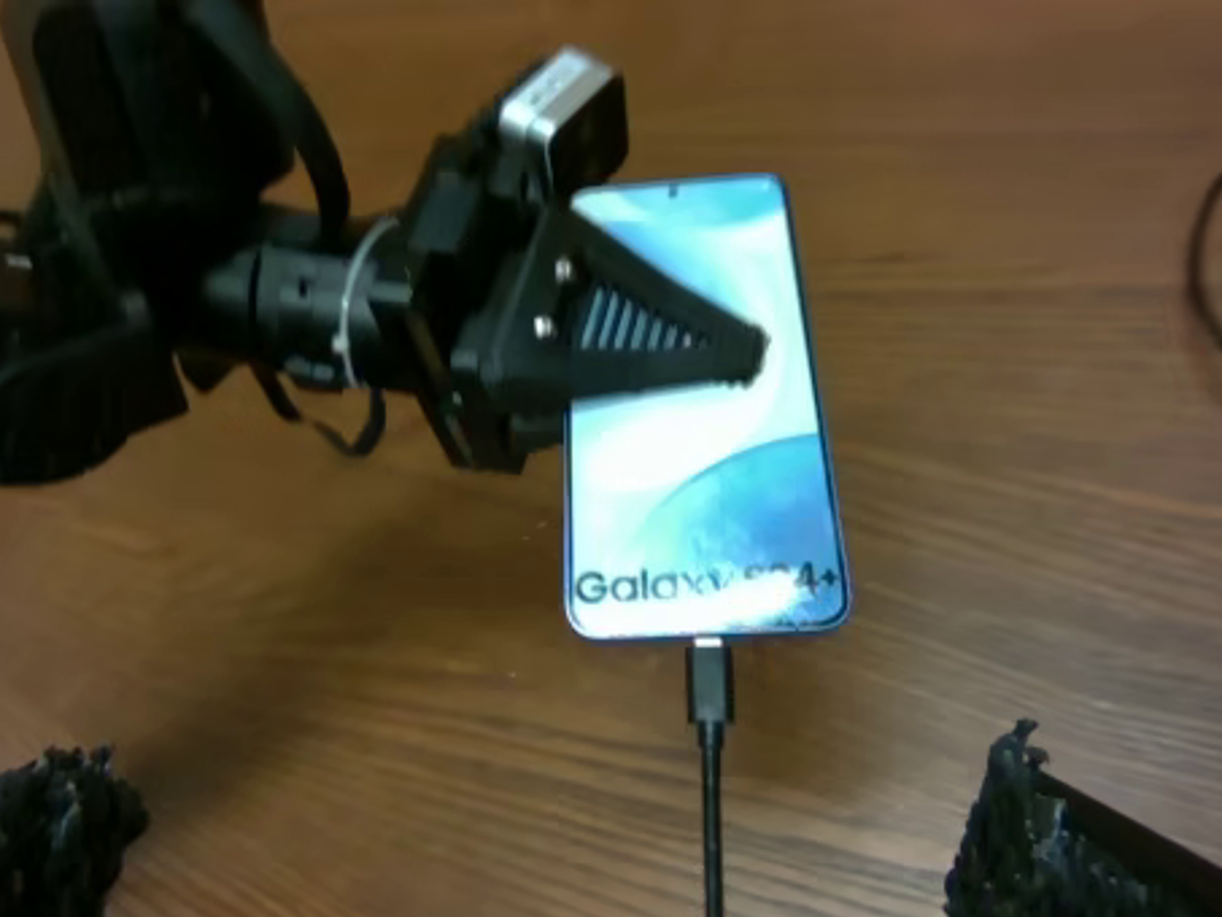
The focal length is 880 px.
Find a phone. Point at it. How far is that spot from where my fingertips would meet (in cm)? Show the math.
Where the fingertips would meet: at (548, 803), depth ≈ 9.5 cm
Phone: at (705, 543), depth ≈ 23.6 cm
Forward = object depth − fingertip depth = 23.6 − 9.5 = 14.1 cm
Right of the fingertips ≈ 4.2 cm
Down from the fingertips ≈ -1.8 cm
Total distance = √(forward² + right² + down²) = √(14.1² + 4.2² + (-1.8)²) = 14.8 cm
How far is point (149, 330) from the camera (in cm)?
25.5
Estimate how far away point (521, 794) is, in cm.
38.8
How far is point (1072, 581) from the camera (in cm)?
35.1
